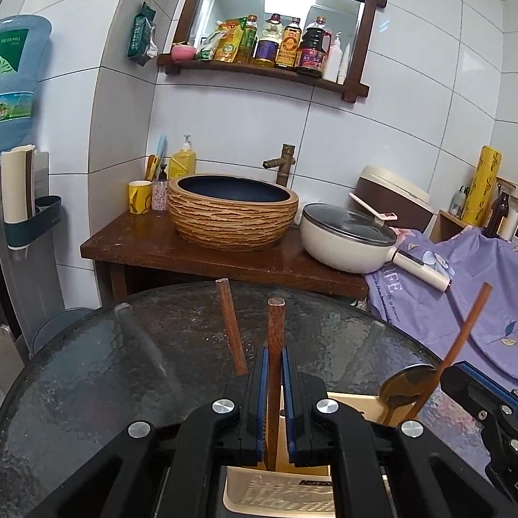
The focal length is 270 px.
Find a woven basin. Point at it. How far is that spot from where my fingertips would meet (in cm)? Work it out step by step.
Where the fingertips would meet: at (276, 354), depth ≈ 13.1 cm
Woven basin: at (216, 211), depth ≈ 61.4 cm
Ahead = object depth - fingertip depth = 61.4 - 13.1 = 48.3 cm
Right of the fingertips ≈ -14.1 cm
Down from the fingertips ≈ -20.2 cm
Distance = sqrt(ahead^2 + right^2 + down^2) = sqrt(48.3^2 + (-14.1)^2 + (-20.2)^2) = 54.2 cm
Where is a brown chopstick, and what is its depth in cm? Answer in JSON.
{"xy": [436, 378], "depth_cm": 14.4}
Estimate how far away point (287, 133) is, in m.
0.906
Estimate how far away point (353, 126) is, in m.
0.893
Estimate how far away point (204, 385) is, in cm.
35.2
